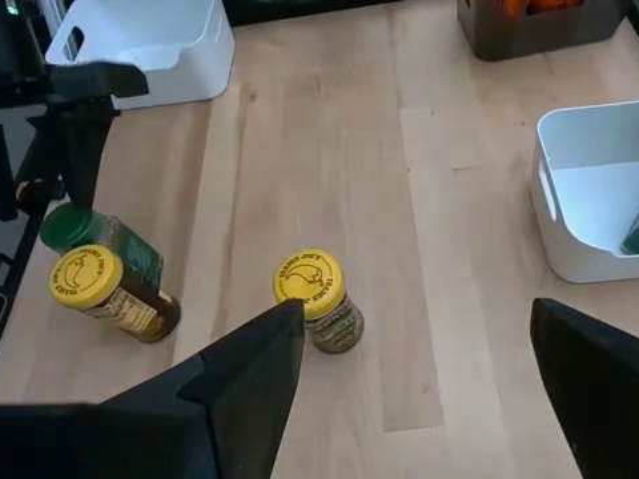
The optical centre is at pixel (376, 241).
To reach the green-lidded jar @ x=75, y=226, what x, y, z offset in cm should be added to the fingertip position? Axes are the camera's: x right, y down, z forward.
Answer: (-25.0, -3.0, 23.1)
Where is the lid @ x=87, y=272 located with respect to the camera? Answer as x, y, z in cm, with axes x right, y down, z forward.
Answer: (-21.4, 2.3, 31.7)
